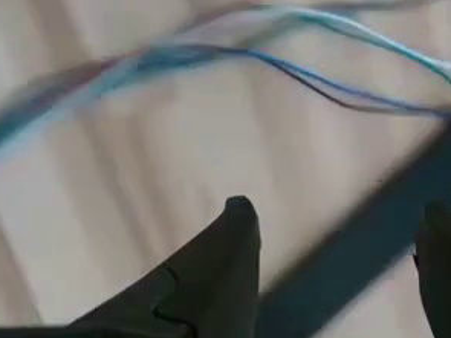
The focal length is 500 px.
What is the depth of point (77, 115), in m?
0.312
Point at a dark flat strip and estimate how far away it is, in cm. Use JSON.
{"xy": [381, 231], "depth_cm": 34.9}
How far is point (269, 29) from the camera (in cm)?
31.8
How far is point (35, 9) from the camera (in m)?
0.297
